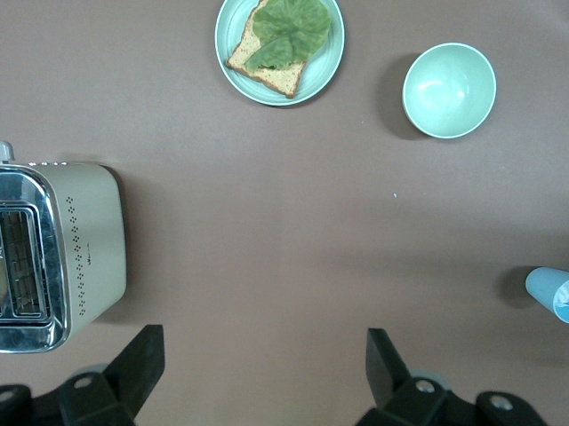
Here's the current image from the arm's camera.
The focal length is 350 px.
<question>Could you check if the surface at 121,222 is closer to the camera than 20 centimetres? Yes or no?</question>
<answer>no</answer>
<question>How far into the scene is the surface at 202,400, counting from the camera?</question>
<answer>65.7 centimetres</answer>
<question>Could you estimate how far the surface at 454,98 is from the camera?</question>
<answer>53.9 centimetres</answer>
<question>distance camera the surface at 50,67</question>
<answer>56.3 centimetres</answer>
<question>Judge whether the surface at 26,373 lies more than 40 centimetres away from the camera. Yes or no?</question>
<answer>yes</answer>
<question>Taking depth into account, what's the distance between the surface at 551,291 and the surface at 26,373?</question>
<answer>93.7 centimetres</answer>
